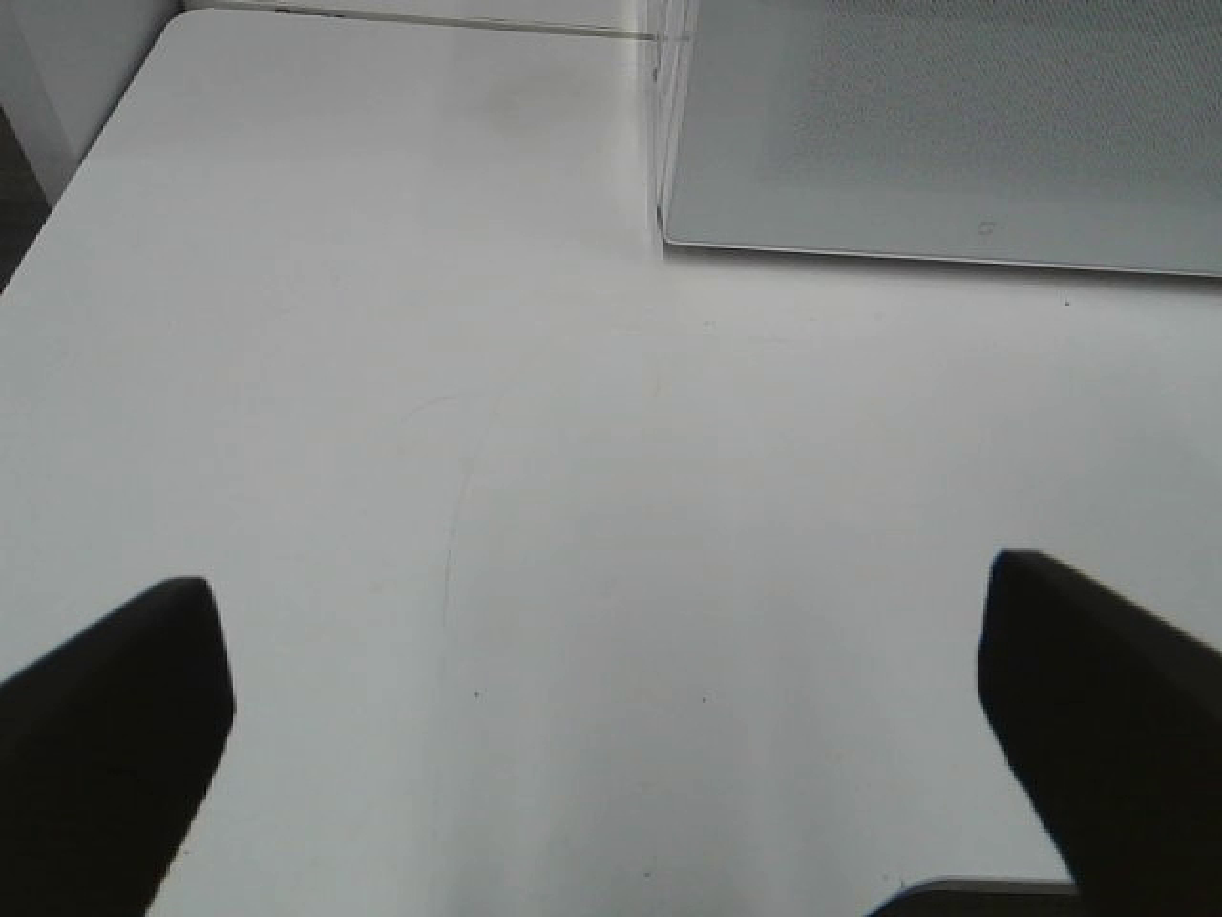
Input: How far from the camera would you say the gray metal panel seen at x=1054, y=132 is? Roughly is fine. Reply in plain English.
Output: Approximately 0.48 meters.
